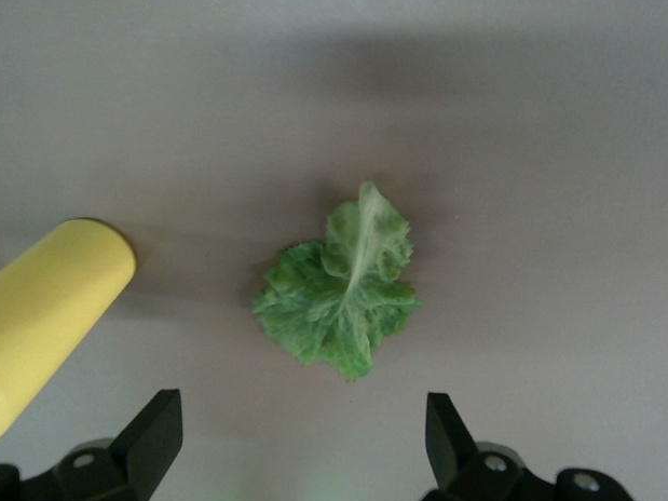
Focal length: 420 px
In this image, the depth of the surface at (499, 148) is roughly 26.2 centimetres.
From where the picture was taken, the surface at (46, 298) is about 24.5 centimetres away.
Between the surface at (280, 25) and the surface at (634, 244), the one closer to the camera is the surface at (280, 25).
